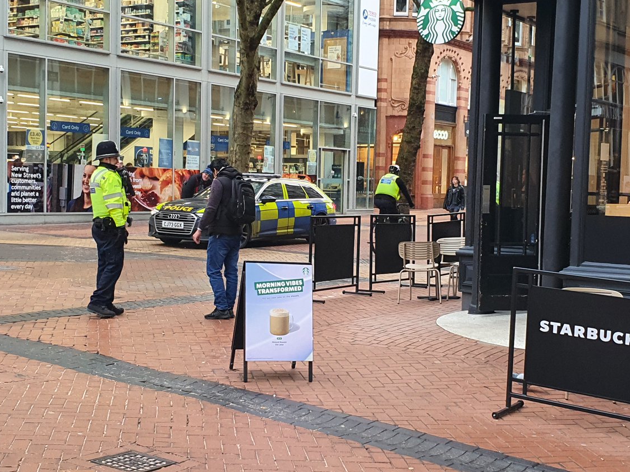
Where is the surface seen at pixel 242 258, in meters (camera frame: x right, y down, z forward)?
(-1.45, 0.44, 16.51)

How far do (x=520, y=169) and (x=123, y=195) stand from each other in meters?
4.64

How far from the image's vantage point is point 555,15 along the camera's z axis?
9.32 metres

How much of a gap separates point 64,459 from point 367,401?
240cm

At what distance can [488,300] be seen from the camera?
32.2 ft

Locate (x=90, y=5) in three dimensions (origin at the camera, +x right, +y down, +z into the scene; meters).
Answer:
(-6.43, -6.60, 23.74)

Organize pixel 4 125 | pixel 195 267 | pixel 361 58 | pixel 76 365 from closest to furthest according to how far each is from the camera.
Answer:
pixel 76 365, pixel 195 267, pixel 4 125, pixel 361 58

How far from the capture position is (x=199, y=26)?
27.1 meters

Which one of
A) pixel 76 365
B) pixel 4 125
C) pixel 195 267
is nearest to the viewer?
pixel 76 365

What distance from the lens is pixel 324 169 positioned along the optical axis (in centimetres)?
3248

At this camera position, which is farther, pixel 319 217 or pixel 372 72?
pixel 372 72

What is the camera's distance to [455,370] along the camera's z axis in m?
7.39

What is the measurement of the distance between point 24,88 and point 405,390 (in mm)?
18631

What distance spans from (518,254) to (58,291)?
6147mm

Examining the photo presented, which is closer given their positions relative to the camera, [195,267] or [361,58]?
[195,267]

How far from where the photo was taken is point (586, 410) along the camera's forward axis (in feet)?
18.5

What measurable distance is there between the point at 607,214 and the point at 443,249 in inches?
166

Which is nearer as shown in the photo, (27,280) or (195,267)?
(27,280)

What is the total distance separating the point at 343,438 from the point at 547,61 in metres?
6.39

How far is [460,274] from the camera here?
10431mm

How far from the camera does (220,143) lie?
28041mm

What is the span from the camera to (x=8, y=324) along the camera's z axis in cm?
884

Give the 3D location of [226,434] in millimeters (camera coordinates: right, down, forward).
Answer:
(-579, 1308, 5450)
